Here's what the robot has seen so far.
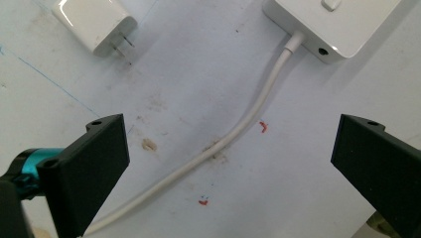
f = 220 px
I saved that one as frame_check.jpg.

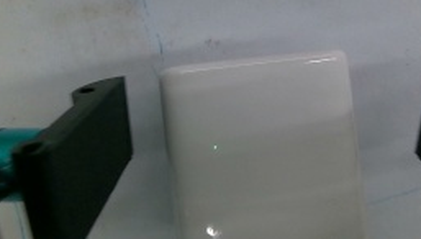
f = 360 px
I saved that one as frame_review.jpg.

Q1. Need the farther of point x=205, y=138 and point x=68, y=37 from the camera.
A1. point x=68, y=37

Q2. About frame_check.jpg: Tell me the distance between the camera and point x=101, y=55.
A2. 19.5 cm

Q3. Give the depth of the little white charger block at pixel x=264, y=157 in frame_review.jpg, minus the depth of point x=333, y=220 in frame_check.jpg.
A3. -13.5 cm

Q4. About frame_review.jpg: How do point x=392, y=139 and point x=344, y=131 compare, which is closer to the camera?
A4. point x=344, y=131

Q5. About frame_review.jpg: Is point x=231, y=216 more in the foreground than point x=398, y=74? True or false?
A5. true

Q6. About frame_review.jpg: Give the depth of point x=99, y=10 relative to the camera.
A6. 11.0 cm

